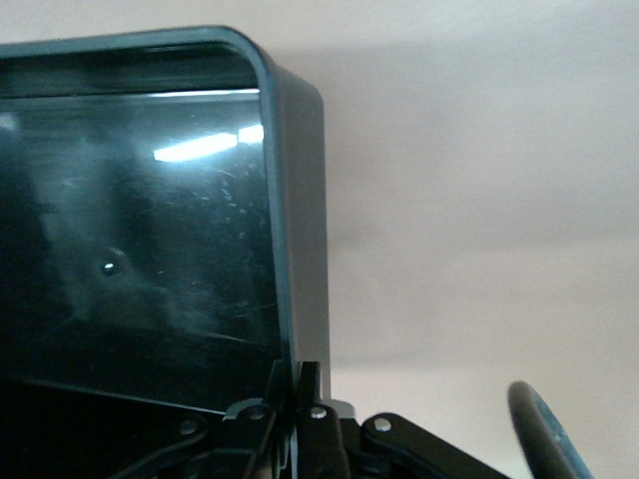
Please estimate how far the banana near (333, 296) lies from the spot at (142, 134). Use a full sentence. This photo doesn't show any banana.
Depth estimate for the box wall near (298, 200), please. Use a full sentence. The picture puts the box wall near (298, 200) at a depth of 0.12m.
